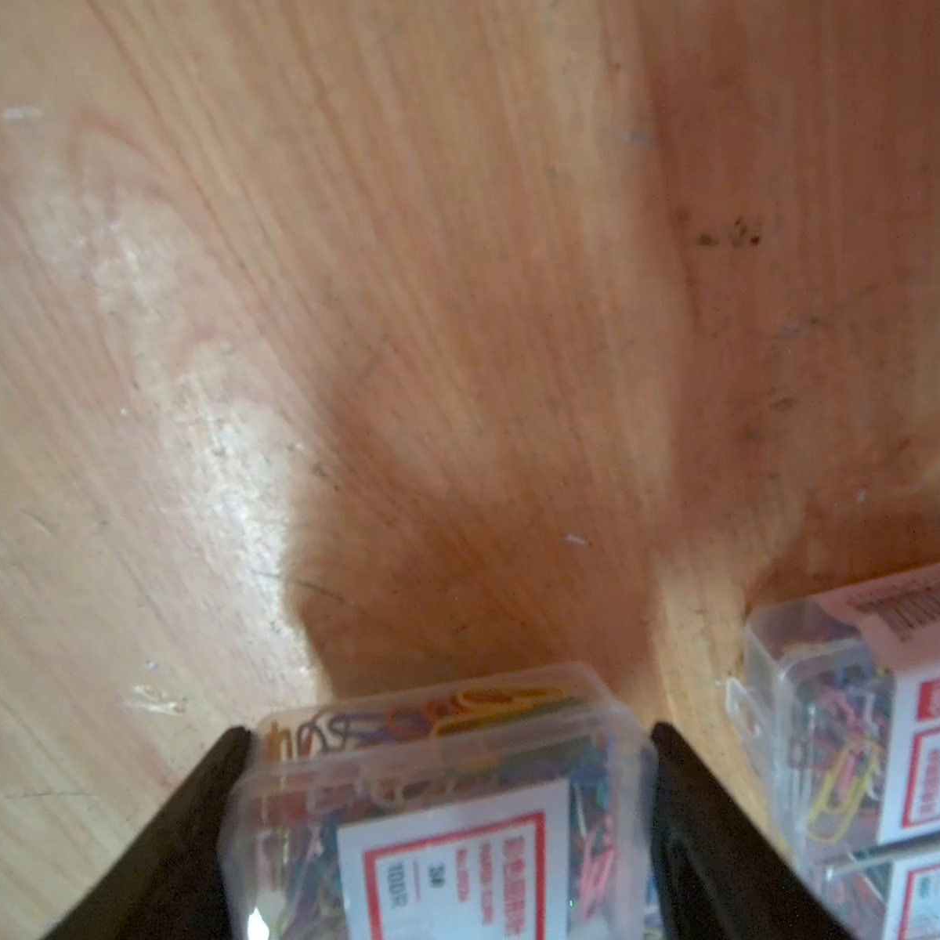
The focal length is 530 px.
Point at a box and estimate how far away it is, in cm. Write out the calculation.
Position in the image: (505, 853)
Edges: (228, 802), (652, 802)
Size in the image = 652 - 228 = 424 px
True size: about 5.7 cm
Distance = focal length * true size / size in the image = 530 * 5.7 / 424 = 7.1 cm
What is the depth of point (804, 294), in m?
0.094
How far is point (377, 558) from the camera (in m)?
0.106
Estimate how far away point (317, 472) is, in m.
0.099
